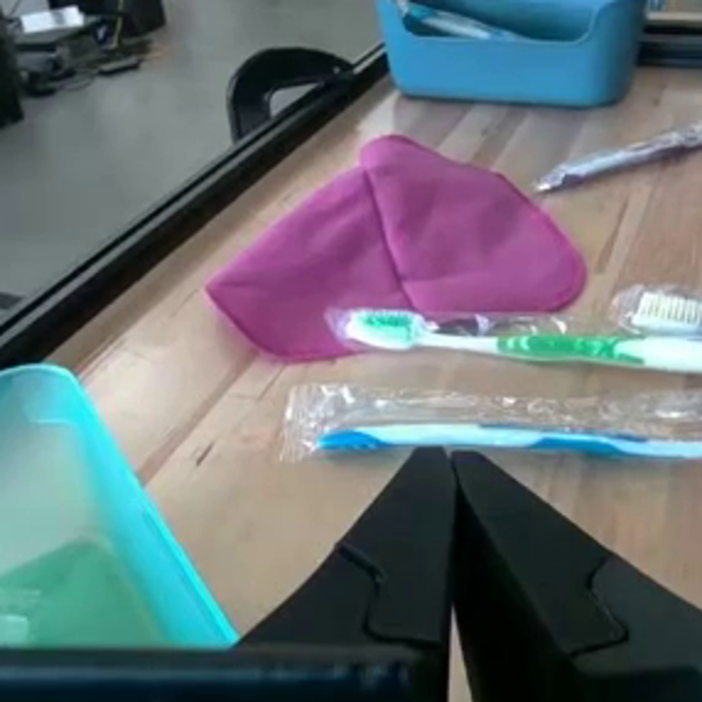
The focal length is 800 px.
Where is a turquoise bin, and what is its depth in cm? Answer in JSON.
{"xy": [565, 1], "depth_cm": 65.7}
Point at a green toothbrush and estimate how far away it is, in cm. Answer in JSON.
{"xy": [386, 330], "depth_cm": 35.0}
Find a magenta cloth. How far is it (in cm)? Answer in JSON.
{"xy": [418, 236], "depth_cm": 42.1}
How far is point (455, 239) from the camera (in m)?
0.42
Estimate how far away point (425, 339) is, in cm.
34.8
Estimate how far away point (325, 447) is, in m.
0.30
